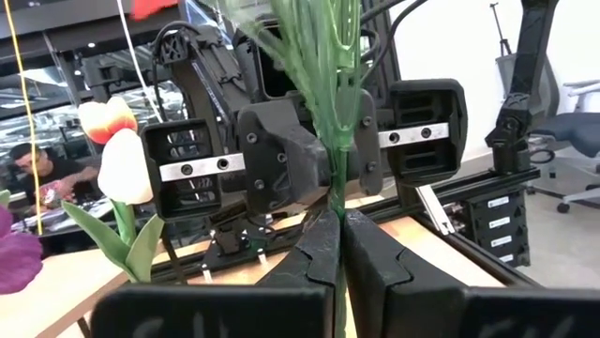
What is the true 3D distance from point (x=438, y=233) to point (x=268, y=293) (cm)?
~54.4 cm.
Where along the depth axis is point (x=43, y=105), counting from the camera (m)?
~2.746 m.
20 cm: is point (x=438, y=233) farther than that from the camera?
Yes.
